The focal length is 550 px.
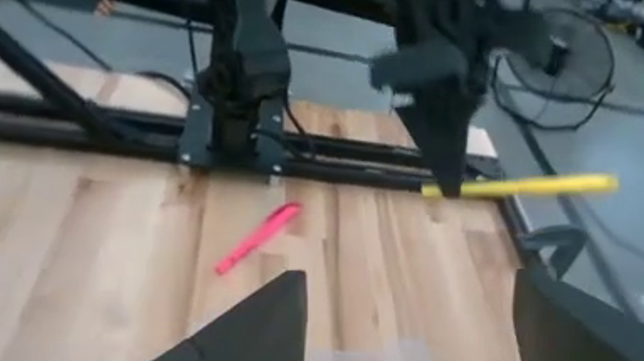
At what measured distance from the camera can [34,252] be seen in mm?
542

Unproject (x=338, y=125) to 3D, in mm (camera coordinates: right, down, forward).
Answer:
(27, -82, 814)

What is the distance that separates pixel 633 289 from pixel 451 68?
2.08 meters

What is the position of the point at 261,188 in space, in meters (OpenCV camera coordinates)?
(-0.073, 0.011, 0.680)

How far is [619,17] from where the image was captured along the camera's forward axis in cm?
429.8

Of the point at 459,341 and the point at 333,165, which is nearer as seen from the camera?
the point at 459,341

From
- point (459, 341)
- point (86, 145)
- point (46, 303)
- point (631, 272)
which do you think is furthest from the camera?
point (631, 272)

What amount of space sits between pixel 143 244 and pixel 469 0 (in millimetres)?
399

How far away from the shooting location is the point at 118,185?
2.082ft

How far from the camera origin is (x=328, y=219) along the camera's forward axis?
2.168 feet

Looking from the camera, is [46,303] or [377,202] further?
[377,202]

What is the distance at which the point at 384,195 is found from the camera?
2.346 feet

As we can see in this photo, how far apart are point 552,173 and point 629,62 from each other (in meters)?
1.94

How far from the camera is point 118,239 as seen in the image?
0.57 meters

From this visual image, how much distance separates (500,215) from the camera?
73.3cm

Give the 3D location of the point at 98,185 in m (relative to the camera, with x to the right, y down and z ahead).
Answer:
(-0.248, 0.006, 0.628)

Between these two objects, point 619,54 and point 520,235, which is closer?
point 520,235

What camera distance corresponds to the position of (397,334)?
1.798 ft

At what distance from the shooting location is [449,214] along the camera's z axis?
2.346ft

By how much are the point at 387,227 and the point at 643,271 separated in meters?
1.90

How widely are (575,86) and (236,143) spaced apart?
102.13 inches

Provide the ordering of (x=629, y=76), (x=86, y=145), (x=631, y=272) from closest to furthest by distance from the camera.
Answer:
(x=86, y=145)
(x=631, y=272)
(x=629, y=76)
